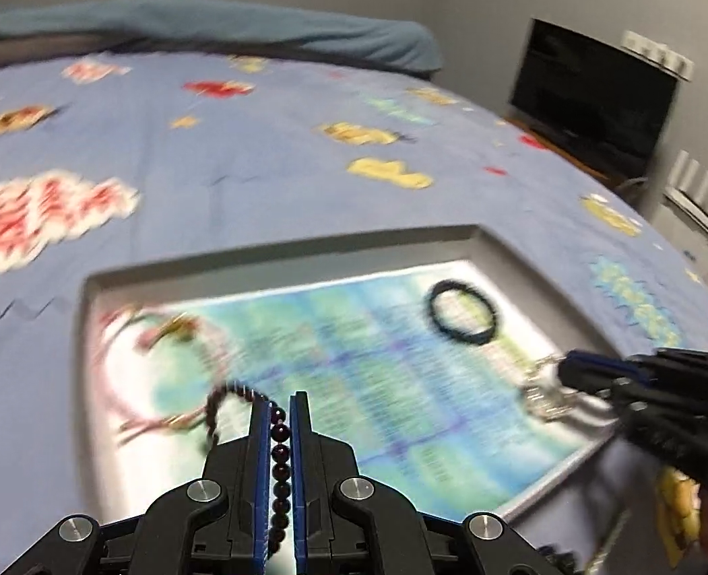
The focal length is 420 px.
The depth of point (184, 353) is 8.1 in.
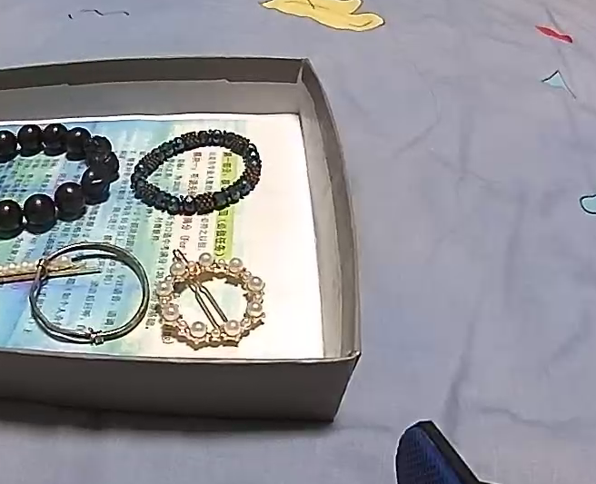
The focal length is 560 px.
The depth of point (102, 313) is 7.8 in.
